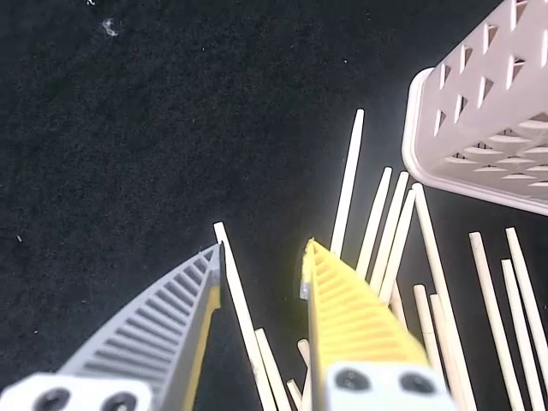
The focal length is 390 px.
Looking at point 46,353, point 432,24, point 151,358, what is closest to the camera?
point 151,358

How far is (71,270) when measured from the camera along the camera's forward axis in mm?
187

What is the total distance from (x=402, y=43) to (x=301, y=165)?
104mm

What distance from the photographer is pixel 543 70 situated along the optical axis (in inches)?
5.17

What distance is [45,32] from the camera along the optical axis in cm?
21.4

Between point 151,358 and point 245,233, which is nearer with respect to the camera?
point 151,358

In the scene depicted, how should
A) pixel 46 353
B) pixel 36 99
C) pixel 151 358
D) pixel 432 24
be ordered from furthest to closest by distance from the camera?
1. pixel 432 24
2. pixel 36 99
3. pixel 46 353
4. pixel 151 358

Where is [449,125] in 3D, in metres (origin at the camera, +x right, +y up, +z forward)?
(0.088, 0.035, 0.185)

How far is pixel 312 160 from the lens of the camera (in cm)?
21.5

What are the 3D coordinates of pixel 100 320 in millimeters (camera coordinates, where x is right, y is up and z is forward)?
(-76, -57, 184)

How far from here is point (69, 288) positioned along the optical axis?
18.5cm

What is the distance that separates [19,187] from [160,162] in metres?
0.069

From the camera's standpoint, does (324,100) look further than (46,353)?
Yes

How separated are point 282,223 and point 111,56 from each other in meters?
0.131

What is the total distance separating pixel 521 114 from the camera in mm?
143

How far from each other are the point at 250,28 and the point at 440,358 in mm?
208

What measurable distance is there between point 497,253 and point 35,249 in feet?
0.786

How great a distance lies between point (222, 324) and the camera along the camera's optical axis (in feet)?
0.618

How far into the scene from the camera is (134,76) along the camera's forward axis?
0.214 metres

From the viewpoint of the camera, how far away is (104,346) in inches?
3.09

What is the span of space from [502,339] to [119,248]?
20.3 cm

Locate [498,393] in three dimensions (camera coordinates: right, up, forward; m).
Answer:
(0.120, -0.099, 0.198)
